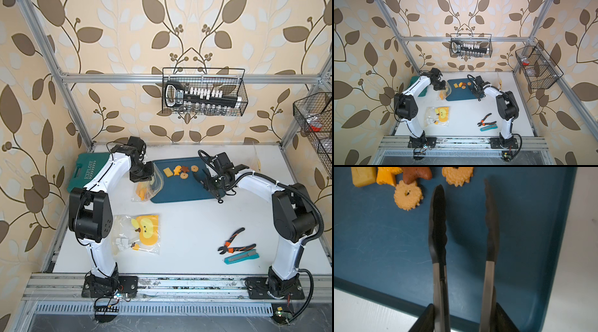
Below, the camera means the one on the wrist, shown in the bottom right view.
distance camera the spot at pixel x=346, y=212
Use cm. 16.1 centimeters.
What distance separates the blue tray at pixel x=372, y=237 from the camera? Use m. 0.157 meters.
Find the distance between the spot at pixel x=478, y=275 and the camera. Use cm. 14.3 centimeters.
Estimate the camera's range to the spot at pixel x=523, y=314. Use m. 0.138 meters.
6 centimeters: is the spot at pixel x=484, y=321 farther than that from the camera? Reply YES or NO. YES.
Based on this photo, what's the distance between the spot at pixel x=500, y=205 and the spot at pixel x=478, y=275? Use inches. 3.5 inches.
